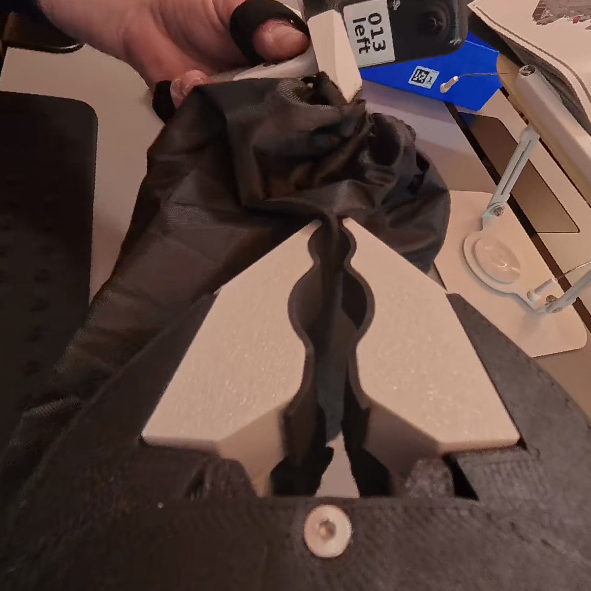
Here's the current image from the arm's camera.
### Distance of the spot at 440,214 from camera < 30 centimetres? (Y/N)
Y.

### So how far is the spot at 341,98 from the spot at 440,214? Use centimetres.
5.8

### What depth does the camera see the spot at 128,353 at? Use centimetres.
13.0

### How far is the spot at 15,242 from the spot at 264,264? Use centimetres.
26.5

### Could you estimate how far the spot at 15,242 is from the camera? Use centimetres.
29.3

